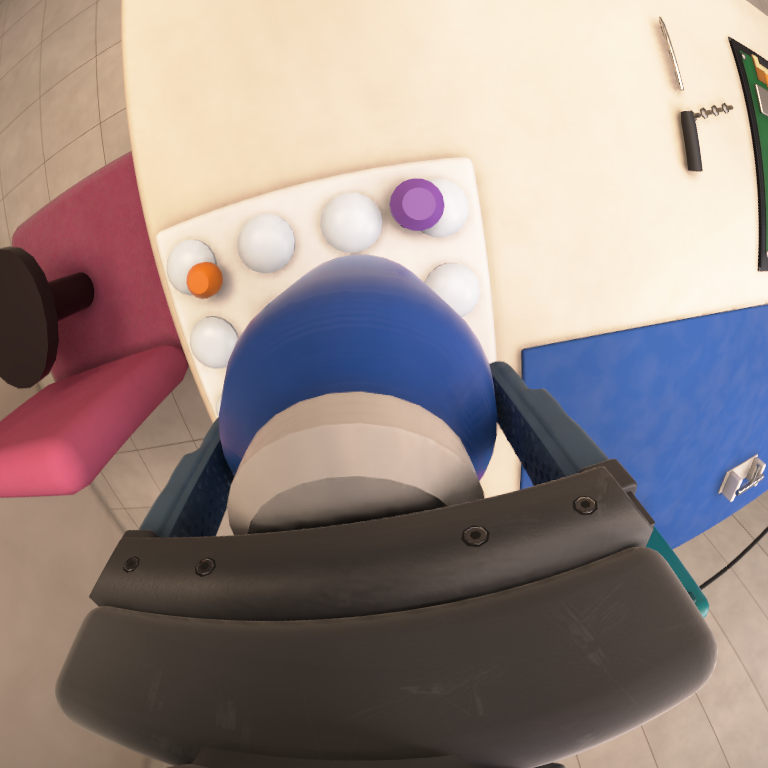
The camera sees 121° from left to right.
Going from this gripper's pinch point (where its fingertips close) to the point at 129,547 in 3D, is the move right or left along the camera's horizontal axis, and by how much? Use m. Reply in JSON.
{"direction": "left", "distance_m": 0.048}

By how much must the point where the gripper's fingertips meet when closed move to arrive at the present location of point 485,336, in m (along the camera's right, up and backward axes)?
(0.106, 0.056, -0.181)

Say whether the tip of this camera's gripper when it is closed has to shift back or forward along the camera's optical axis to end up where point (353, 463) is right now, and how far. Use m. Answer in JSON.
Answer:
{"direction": "back", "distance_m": 0.084}

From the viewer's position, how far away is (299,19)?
207mm

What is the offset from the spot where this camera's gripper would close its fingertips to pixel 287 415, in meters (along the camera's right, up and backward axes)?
(-0.012, 0.003, 0.071)

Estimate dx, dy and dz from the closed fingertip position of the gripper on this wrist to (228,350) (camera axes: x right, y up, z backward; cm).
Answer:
(-13.3, 4.1, -15.9)

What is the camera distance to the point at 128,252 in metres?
0.800

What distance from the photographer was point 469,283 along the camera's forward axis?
29.9cm

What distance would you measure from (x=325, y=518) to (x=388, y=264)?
0.128m

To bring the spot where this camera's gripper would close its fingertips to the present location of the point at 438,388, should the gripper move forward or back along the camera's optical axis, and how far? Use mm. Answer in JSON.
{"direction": "back", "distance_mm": 51}

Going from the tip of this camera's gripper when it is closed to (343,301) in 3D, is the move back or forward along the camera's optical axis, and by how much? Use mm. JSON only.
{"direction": "back", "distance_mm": 51}

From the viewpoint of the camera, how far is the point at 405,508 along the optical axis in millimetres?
72

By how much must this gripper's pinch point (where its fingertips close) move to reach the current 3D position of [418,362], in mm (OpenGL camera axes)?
(19, 17, 53)

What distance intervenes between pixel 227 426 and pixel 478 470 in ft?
0.283

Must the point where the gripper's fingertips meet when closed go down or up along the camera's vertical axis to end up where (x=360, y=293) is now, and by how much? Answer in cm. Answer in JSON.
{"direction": "up", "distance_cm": 3.8}

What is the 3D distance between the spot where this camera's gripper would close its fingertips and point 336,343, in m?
0.059

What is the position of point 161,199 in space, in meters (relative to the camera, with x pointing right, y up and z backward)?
(-0.213, 0.177, -0.272)

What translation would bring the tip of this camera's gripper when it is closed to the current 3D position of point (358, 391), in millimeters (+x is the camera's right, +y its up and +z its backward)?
(4, 9, 63)

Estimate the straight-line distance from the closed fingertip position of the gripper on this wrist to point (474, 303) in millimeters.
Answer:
200

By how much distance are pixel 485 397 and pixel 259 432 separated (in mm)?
68
